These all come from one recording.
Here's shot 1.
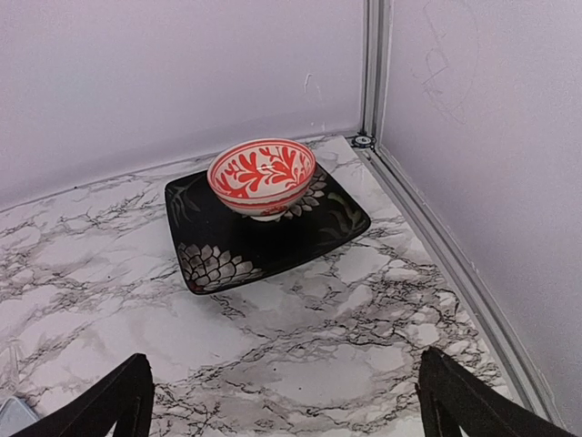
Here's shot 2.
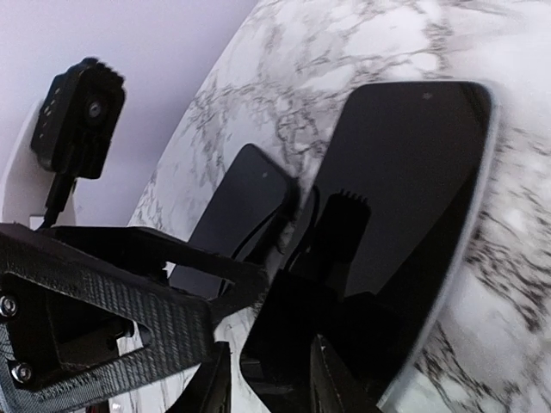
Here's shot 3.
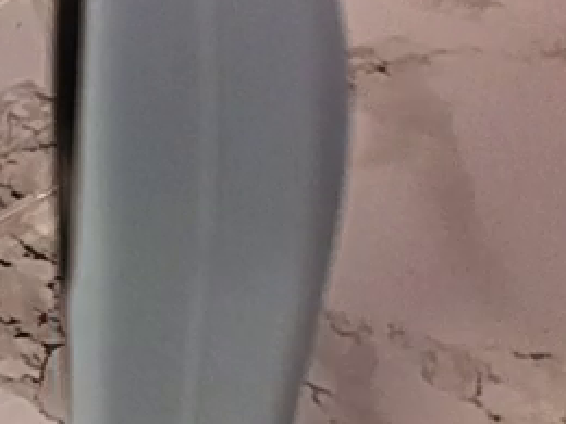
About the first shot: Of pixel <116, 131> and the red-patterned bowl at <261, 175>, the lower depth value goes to the red-patterned bowl at <261, 175>.
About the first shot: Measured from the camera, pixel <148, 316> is 0.274 metres away.
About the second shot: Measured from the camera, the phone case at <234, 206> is 0.169 metres away.
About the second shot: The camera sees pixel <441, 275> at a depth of 0.076 metres.
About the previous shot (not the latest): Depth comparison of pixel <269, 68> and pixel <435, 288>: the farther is pixel <269, 68>.
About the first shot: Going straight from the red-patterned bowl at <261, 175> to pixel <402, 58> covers 0.273 metres.
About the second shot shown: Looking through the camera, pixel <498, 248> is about 0.070 metres away.
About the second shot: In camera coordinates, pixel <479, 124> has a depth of 0.077 metres.
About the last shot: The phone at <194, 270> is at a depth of 0.041 metres.
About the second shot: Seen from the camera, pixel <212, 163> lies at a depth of 0.244 metres.
